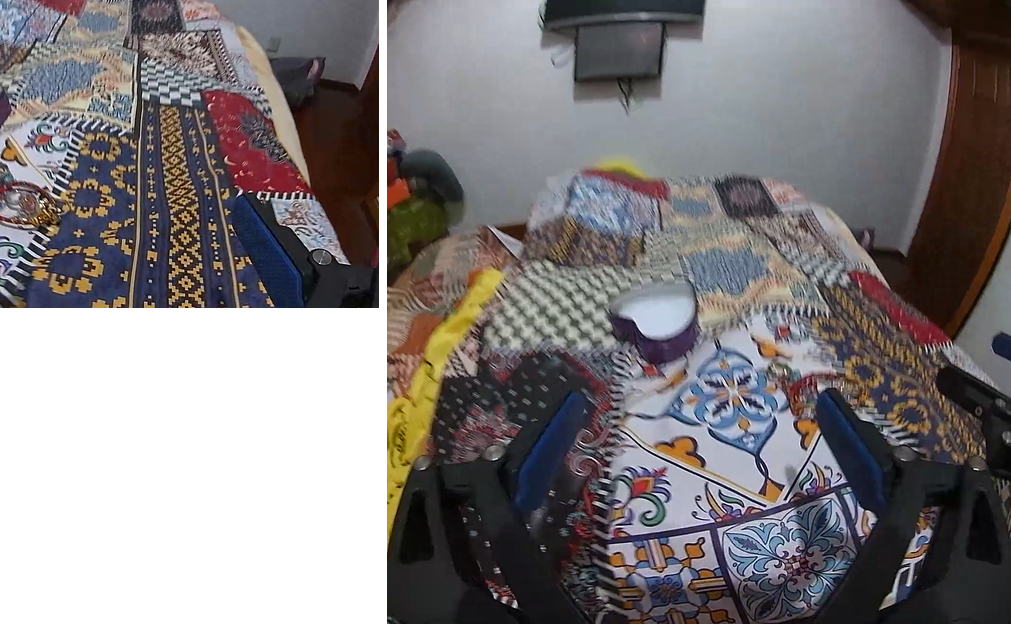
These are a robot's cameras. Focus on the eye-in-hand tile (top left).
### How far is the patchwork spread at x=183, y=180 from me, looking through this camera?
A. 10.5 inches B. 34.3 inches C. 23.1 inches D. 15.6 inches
A

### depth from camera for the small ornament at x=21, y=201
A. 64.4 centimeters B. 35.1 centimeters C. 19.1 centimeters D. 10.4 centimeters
C

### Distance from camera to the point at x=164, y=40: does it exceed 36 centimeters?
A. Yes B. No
A

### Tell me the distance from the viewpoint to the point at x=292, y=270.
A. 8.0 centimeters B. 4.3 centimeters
A

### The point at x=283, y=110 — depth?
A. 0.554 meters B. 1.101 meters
A

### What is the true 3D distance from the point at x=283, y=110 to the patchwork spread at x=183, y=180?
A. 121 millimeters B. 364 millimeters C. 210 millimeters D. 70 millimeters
B

